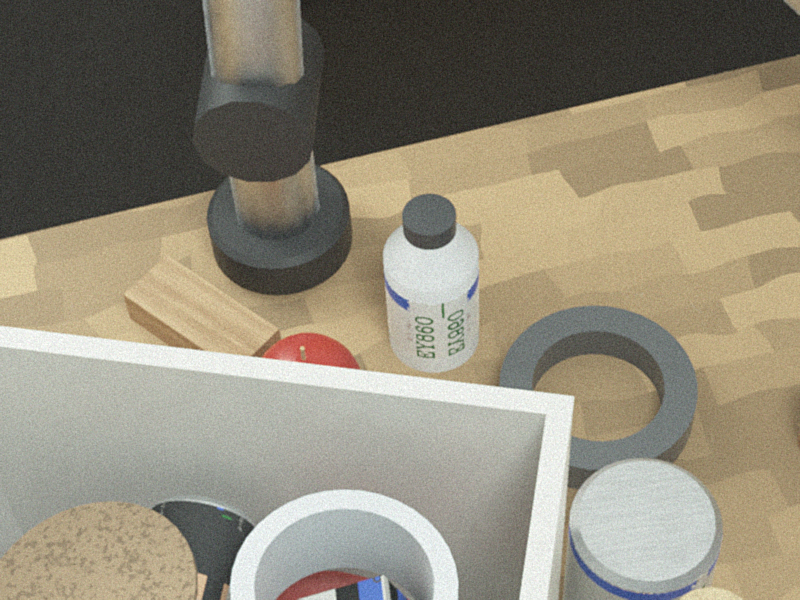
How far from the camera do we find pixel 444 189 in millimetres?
1079

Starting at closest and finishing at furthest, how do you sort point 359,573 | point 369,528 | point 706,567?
point 369,528 < point 706,567 < point 359,573

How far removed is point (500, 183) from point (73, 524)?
1.359 ft

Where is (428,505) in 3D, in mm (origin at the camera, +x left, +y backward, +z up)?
(-14, -796, -98)

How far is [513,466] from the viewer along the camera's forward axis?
0.75 meters

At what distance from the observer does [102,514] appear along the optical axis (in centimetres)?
77.7

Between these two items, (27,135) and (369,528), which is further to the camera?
(27,135)

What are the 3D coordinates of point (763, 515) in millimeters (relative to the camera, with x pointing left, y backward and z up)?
(-203, -927, -120)

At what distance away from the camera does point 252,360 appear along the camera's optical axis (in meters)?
0.74

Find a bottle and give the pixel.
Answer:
[432,286]

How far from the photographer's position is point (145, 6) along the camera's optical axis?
2.28m

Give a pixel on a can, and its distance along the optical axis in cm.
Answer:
(641,534), 80.0 cm

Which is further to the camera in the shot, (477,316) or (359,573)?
(477,316)

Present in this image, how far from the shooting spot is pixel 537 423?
0.72m

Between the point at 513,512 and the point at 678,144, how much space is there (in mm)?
390

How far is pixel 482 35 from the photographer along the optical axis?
2216 millimetres

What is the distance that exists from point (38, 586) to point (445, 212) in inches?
12.02

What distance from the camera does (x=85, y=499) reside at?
2.799 ft

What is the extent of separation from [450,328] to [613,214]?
163 mm
